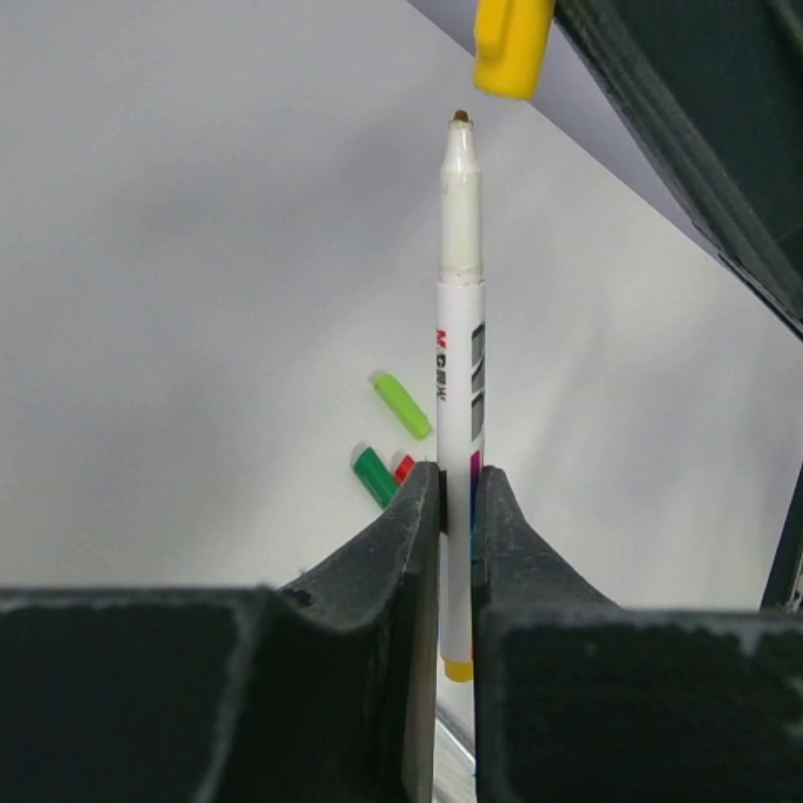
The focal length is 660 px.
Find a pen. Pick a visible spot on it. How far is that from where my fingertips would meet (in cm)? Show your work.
Where the fingertips would meet: at (496, 488), depth ≈ 14.9 cm
Pen: at (459, 318), depth ≈ 12.7 cm
Forward = object depth − fingertip depth = 12.7 − 14.9 = -2.2 cm
Right of the fingertips ≈ -0.7 cm
Down from the fingertips ≈ -3.6 cm
Straight-line distance = √(forward² + right² + down²) = √((-2.2)² + (-0.7)² + (-3.6)²) = 4.3 cm
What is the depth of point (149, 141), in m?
0.381
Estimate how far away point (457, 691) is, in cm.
31.8
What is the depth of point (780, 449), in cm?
49.2
